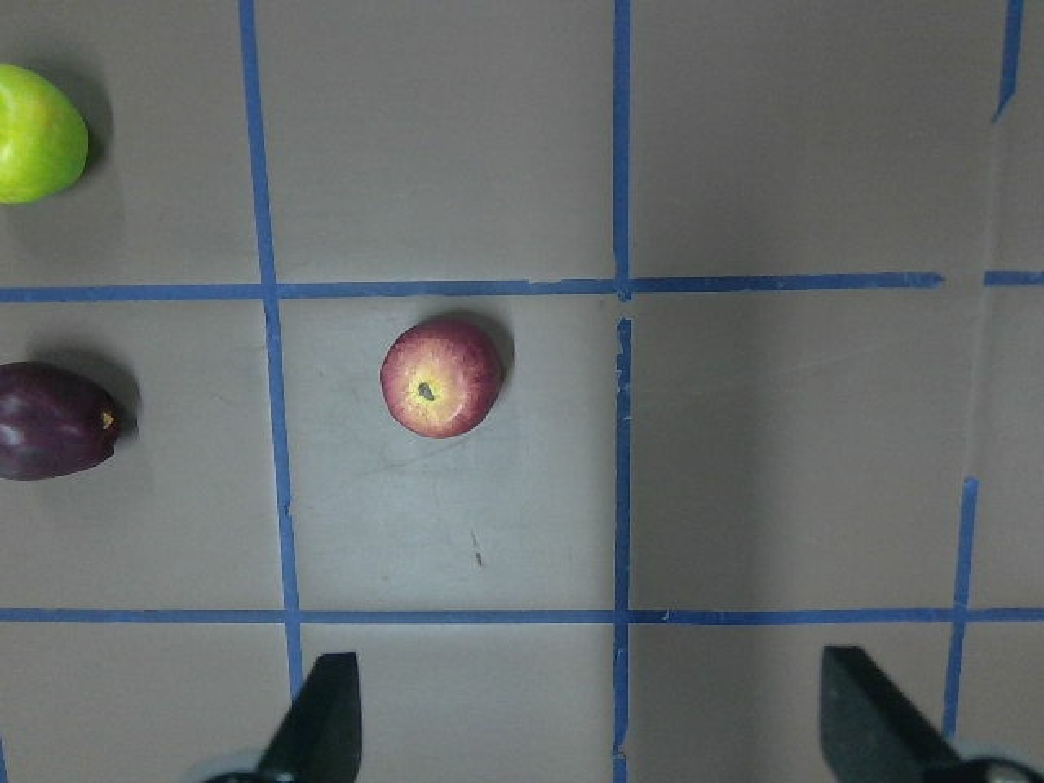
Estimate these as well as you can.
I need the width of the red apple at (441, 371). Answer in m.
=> 0.074 m
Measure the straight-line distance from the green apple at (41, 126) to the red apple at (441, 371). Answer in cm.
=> 27.7 cm
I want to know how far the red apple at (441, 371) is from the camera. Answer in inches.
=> 18.0 in
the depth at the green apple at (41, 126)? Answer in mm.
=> 446 mm
